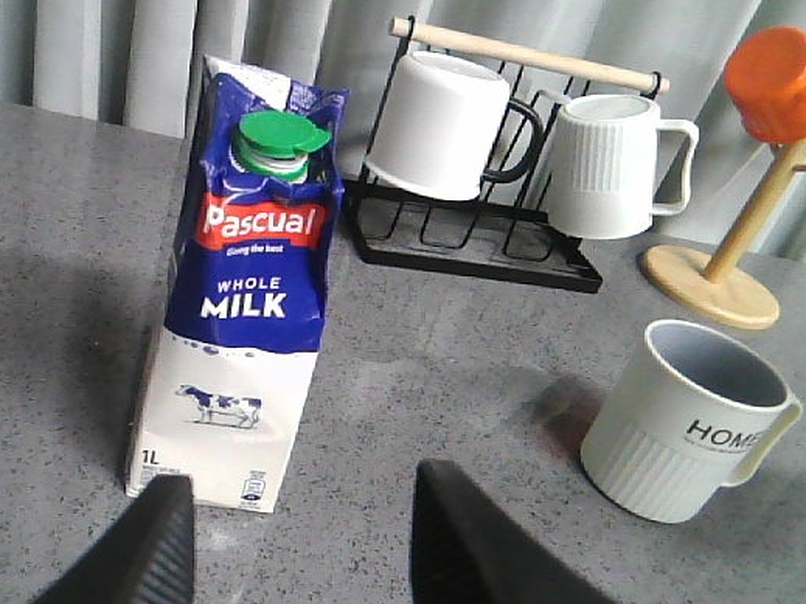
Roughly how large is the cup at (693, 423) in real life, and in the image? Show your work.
Actual size ≈ 12.1 cm
Edge pixels: (641, 515), (739, 344)
Size in the image = √((739 - 641)² + (515 - 344)²) = 197 px
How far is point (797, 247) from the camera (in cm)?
91.0
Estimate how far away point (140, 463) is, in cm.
35.7
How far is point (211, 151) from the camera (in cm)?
28.7
